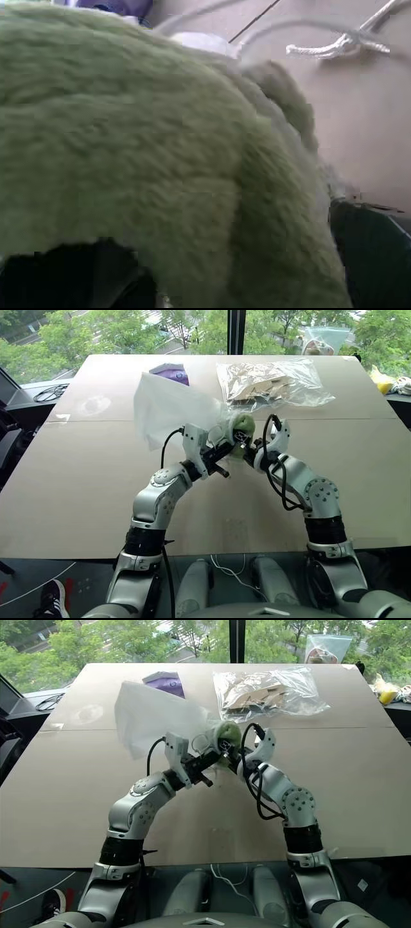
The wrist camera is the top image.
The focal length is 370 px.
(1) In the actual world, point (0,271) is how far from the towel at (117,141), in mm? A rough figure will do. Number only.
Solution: 32
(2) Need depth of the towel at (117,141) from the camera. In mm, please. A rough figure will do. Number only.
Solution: 54
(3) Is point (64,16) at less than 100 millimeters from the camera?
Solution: Yep.
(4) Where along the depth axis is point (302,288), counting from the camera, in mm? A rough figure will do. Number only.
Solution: 63
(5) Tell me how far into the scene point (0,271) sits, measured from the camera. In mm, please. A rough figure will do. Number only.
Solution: 60
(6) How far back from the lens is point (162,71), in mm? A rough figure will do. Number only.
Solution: 61
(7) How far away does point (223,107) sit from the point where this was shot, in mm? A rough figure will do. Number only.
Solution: 62
